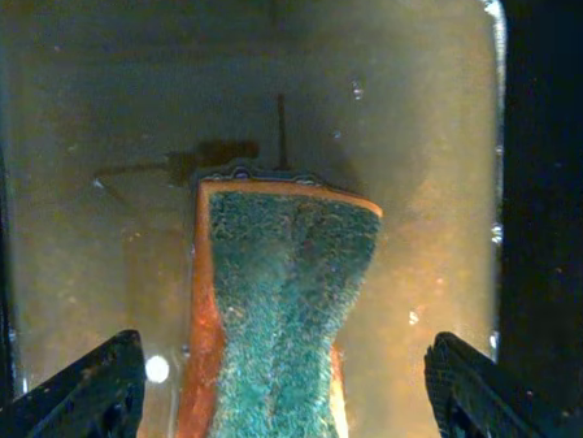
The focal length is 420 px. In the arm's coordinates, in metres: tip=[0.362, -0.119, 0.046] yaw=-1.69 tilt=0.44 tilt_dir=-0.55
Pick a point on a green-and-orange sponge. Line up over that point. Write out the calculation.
Green-and-orange sponge: at (283, 269)
Spot straight below the gripper: (267, 321)
Error right in the picture ≈ 0.004 m
Error up in the picture ≈ 0.015 m
Picture right, in the arm's axes = (cos(yaw), sin(yaw)) = (cos(-1.69), sin(-1.69)) = (-0.119, -0.993)
Picture up, in the arm's axes = (-sin(yaw), cos(yaw)) = (0.993, -0.119)
Move = error right × picture right + error up × picture up = 0.004 × (-0.119, -0.993) + 0.015 × (0.993, -0.119) = (0.014, -0.006) m
Goal = tip + move = (0.362, -0.119) + (0.014, -0.006) = (0.376, -0.125) m
Length of the move = √(0.014² + (-0.006)²) = 0.015 m
Lined up before the move (within 0.02 m)? 0.015 < 0.02, so yes
